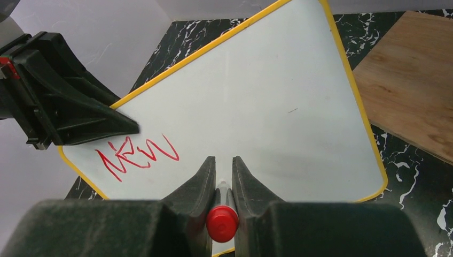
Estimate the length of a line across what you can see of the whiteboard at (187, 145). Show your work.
Real span ≈ 33.9 cm
Edge pixels: (88, 180), (356, 88)
Span in pixels = √((356 − 88)² + (180 − 88)²) = 283 px
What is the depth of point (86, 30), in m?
0.626
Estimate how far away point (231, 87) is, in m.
0.240
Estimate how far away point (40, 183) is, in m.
0.632
